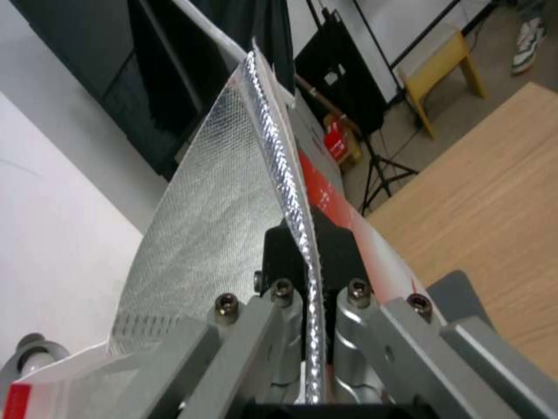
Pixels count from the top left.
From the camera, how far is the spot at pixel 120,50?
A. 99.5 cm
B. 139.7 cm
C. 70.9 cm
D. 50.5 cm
C.
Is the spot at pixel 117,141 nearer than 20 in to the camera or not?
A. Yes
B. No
B.
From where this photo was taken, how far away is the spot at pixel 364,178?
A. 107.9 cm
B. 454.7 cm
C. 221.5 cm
C.
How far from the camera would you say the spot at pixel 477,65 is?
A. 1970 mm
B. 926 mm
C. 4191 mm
A.
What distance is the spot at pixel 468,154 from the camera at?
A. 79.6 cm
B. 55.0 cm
B.
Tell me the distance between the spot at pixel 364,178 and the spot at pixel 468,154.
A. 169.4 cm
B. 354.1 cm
A.
